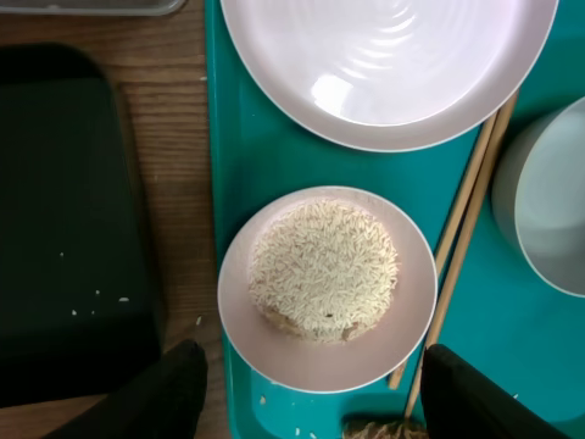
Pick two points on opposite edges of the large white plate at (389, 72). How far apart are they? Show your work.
True size ≈ 15.3 cm
Edges: (252, 76), (524, 76)
Size in pixels = 524 − 252 = 272 px
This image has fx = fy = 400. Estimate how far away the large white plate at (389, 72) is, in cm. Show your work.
Distance from the camera = focal length × true size / size in pixels = 400 × 15.3 / 272 = 22.5 cm
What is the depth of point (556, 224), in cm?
26.8
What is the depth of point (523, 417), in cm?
6.1
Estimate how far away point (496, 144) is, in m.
0.244
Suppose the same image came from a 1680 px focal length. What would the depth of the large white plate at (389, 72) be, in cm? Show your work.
Distance from the camera = focal length × true size / size in pixels = 1680 × 15.3 / 272 = 94.5 cm
